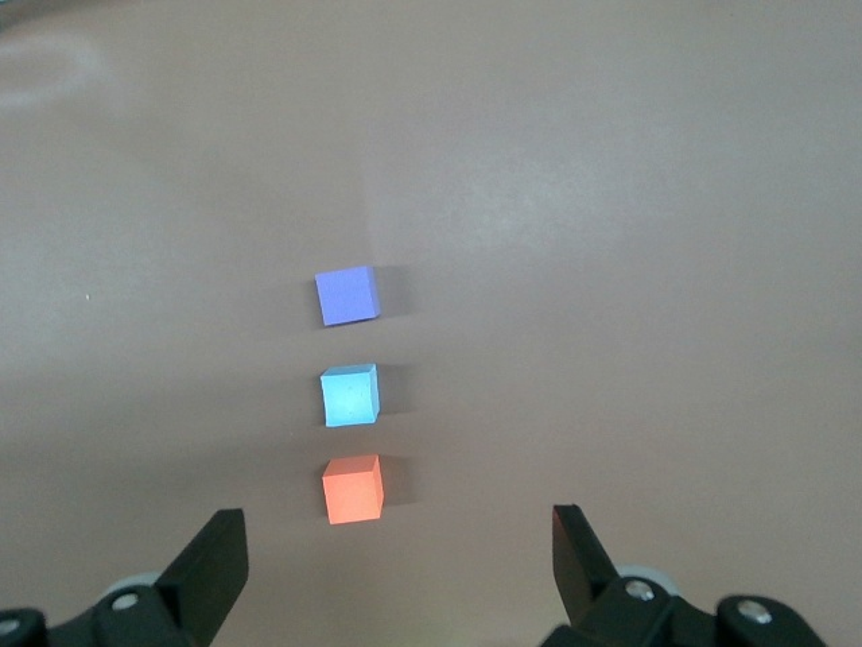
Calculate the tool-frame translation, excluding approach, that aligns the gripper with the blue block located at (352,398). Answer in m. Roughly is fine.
Move 0.08m to the left and 0.08m down.

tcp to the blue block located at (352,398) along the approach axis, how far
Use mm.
Still 436mm.

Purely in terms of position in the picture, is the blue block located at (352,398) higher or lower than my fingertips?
In the picture, the blue block located at (352,398) appears higher than the fingertips.

